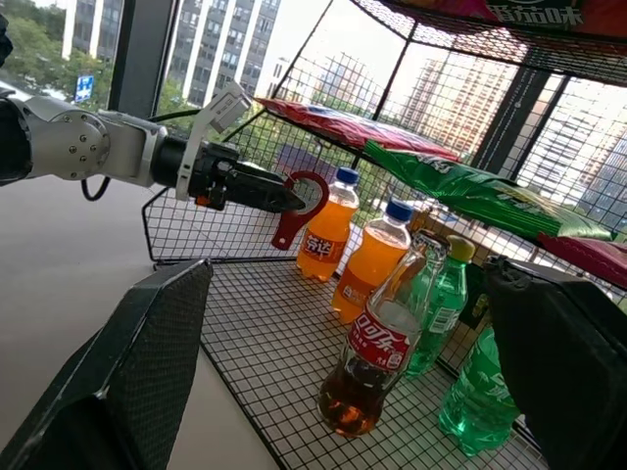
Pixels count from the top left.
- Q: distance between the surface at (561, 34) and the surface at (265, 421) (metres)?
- It's about 0.354 m.
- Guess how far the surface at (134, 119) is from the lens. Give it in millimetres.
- Roughly 361 mm.
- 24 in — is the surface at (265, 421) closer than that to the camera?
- Yes
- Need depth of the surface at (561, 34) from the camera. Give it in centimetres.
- About 26.2 cm from the camera.
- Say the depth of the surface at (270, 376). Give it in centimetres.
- 34.9 cm from the camera.
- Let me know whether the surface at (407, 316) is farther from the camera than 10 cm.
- Yes
